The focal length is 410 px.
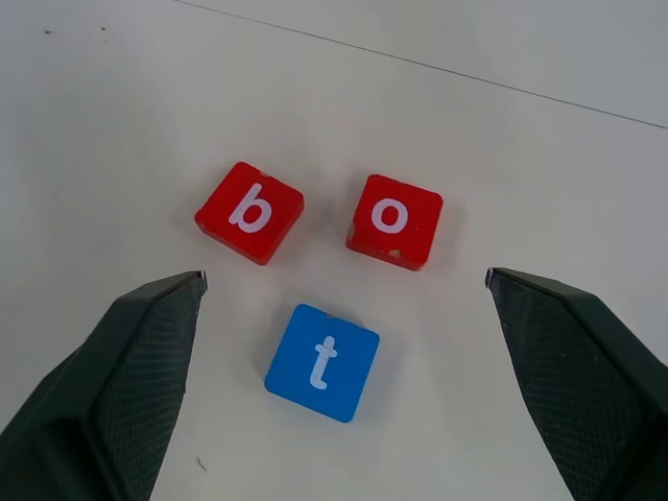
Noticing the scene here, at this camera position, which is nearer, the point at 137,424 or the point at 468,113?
the point at 137,424

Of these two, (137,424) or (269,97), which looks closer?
(137,424)

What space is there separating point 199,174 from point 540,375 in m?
0.153

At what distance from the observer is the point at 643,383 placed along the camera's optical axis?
5.8 centimetres

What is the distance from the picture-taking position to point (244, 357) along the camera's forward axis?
0.153 m

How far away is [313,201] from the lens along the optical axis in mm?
176

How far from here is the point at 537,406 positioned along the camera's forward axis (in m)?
0.082

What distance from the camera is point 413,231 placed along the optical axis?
156mm

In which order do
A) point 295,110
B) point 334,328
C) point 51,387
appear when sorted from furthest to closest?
point 295,110 > point 334,328 > point 51,387

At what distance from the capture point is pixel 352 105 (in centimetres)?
19.3

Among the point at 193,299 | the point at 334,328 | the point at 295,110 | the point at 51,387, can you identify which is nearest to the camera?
the point at 51,387

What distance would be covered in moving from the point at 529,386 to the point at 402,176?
0.112 meters

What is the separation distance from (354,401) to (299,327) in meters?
0.031

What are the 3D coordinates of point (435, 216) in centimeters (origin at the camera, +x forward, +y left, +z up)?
(15.8, -4.1, 1.3)

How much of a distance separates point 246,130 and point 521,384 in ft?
0.502

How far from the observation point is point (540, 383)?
0.262ft

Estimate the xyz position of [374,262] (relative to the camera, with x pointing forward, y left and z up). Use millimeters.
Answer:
(165, -18, -5)

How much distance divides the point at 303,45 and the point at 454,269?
0.135 m

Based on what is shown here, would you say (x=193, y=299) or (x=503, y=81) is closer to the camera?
(x=193, y=299)

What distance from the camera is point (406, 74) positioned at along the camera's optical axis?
0.653ft

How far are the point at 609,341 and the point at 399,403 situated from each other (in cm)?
9.2

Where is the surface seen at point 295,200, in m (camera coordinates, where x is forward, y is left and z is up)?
(0.161, 0.013, 0.019)

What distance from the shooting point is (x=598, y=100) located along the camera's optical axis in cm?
19.2
